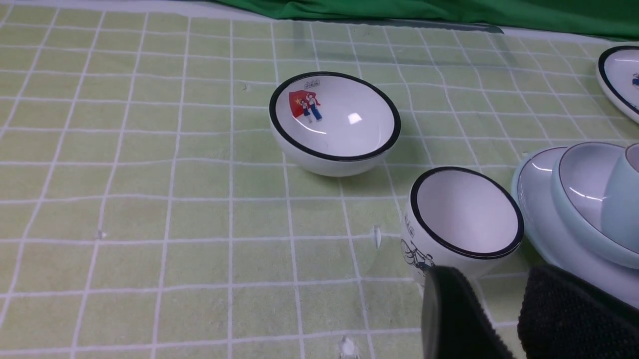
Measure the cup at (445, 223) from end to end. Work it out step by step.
Actual span ≈ 8.0 cm
Opposite edges: (402, 231), (520, 212)
Apparent span = √((520 - 402)² + (231 - 212)²) = 120 px
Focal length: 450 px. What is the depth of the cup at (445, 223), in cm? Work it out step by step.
Depth = focal length · actual span / apparent span = 450 · 8.0 / 120 = 30.0 cm
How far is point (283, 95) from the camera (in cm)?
39.0
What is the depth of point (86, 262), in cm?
31.7
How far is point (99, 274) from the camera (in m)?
0.313
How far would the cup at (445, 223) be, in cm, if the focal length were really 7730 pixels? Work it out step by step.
Depth = focal length · actual span / apparent span = 7730 · 8.0 / 120 = 515.3 cm
